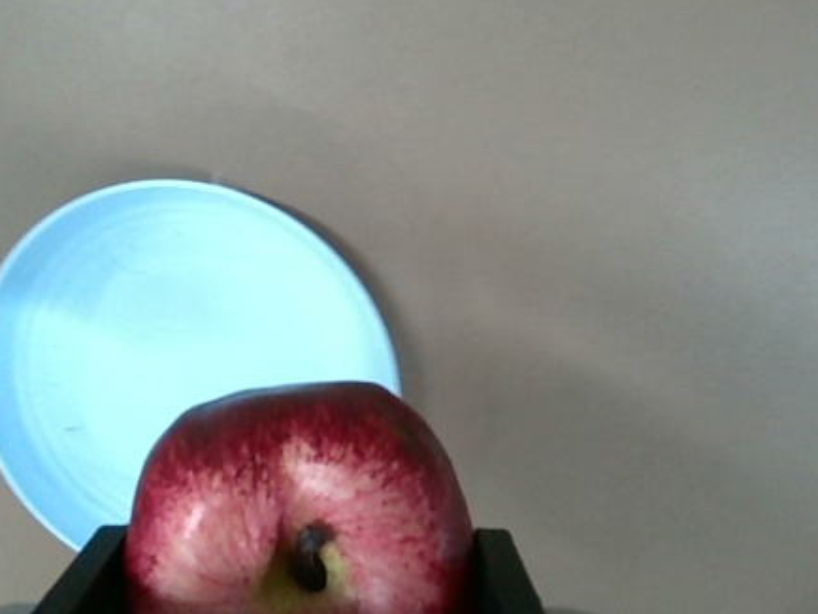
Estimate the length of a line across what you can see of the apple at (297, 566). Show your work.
Actual span ~ 6.5 cm
Endpoints: (125, 566), (470, 566)
Span in pixels = 470 - 125 = 345 px
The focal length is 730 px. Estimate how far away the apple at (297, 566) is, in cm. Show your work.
Distance = focal length * actual span / span in pixels = 730 * 6.5 / 345 = 13.8 cm
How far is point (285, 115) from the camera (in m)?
0.323
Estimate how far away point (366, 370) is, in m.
0.332
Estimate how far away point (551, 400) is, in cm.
34.4
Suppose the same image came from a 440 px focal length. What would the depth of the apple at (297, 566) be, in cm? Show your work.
Distance = focal length * actual span / span in pixels = 440 * 6.5 / 345 = 8.3 cm
